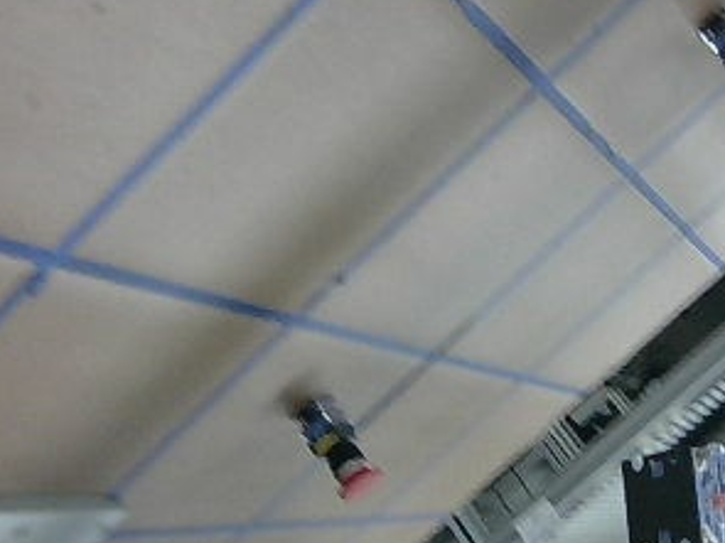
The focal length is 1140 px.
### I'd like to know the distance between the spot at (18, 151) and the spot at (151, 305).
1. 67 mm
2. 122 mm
2

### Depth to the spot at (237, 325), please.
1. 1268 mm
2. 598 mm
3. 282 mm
2

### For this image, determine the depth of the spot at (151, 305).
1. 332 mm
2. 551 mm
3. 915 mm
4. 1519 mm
2

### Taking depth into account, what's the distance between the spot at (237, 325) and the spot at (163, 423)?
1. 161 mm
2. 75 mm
2

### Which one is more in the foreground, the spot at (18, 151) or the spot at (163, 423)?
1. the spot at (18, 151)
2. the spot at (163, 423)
1

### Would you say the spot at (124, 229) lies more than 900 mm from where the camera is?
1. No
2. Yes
1

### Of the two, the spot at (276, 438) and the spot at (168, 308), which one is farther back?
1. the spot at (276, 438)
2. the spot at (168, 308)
1

